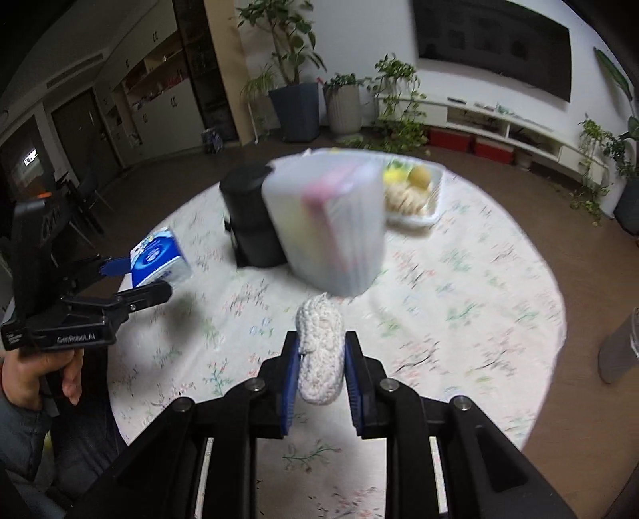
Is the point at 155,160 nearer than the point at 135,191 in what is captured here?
No

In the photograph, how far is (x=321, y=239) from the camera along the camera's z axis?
21.4 cm

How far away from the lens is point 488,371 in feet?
0.601

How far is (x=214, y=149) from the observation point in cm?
220.7

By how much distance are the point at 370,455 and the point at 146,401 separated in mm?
245

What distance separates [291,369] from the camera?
9.2cm

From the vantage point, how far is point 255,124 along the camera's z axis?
2085 millimetres

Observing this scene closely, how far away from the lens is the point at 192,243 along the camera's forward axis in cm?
37.9

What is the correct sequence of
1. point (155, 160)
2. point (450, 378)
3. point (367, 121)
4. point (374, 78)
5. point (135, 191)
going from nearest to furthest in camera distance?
1. point (450, 378)
2. point (374, 78)
3. point (367, 121)
4. point (135, 191)
5. point (155, 160)

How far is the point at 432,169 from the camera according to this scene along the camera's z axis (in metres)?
0.391

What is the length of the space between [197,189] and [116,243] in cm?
83.3

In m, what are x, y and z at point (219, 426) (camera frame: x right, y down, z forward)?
(-0.029, 0.043, 0.057)

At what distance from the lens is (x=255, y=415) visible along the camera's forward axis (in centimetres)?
6.8

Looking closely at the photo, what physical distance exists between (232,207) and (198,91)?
275.5 cm

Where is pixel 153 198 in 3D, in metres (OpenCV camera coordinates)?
(-1.557, -0.741, 1.822)

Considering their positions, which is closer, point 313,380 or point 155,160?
point 313,380

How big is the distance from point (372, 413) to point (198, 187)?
2058 mm

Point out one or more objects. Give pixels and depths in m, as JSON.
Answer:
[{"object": "white knitted roll", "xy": [320, 351], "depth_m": 0.105}, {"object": "white tray", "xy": [415, 218], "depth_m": 0.291}, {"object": "black cylindrical box", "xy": [250, 216], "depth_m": 0.256}, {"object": "translucent plastic container", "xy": [332, 224], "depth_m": 0.197}]
